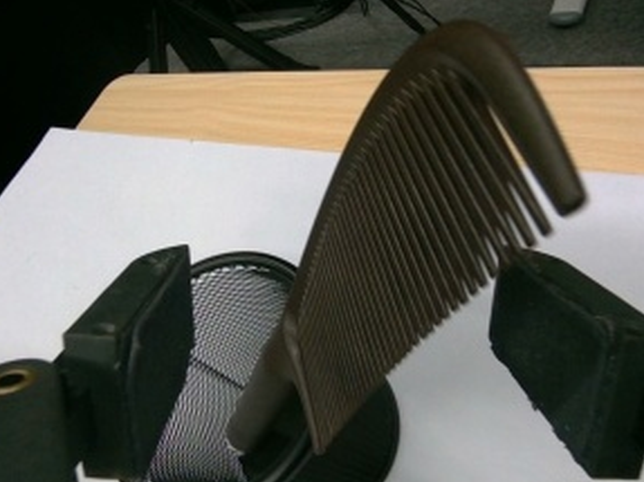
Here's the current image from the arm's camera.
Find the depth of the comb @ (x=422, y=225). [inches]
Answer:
~3.3 in
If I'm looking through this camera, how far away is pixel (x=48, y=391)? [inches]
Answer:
~2.4 in
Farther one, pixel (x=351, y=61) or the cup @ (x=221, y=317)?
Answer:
pixel (x=351, y=61)
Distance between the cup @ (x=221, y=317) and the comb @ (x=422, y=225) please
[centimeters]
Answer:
~14.0 cm
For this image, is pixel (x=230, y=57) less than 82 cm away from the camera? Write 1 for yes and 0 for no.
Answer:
0
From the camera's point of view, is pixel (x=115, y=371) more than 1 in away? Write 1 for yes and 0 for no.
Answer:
1
